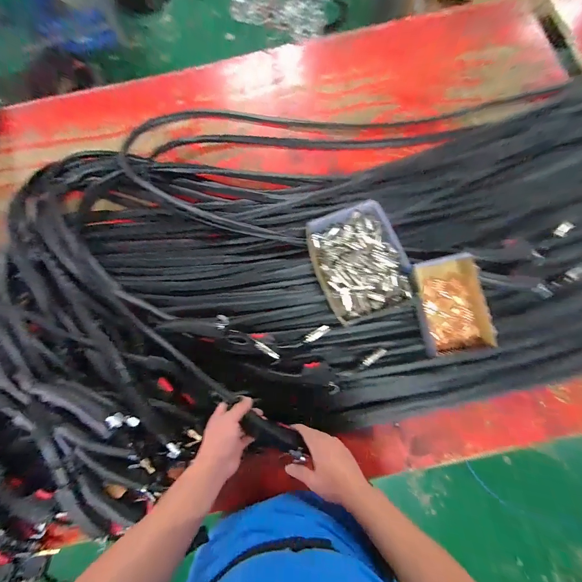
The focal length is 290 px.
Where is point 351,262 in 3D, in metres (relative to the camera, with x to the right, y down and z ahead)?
(0.134, -0.064, 0.658)

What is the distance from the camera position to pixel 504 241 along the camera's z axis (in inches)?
27.12

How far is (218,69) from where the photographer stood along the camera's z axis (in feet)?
3.129

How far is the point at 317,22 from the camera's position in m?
2.030

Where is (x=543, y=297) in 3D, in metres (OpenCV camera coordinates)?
(0.550, 0.014, 0.641)

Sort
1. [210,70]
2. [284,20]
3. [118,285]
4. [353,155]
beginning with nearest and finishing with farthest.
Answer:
[118,285], [353,155], [210,70], [284,20]

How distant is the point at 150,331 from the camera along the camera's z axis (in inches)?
26.18

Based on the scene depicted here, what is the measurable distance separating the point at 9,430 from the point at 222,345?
47.3cm

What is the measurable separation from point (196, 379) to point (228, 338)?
0.354 feet

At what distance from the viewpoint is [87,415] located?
54.5cm

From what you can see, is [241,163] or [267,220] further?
[241,163]

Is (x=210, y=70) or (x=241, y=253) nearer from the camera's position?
(x=241, y=253)

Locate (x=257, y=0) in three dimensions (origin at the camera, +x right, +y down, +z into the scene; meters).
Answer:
(-0.232, -2.025, 2.056)

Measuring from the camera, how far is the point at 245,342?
661mm

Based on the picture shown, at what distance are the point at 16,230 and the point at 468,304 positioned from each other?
109.2 cm

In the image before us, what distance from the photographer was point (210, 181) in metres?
0.834

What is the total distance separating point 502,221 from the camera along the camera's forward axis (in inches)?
27.32

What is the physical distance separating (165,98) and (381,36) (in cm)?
75.2

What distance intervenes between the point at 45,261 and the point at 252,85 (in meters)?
0.782

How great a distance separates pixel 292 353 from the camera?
648 mm

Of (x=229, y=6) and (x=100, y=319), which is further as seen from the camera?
(x=229, y=6)

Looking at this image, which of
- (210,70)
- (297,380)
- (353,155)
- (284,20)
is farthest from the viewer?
(284,20)

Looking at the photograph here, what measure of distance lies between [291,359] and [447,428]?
38.9cm
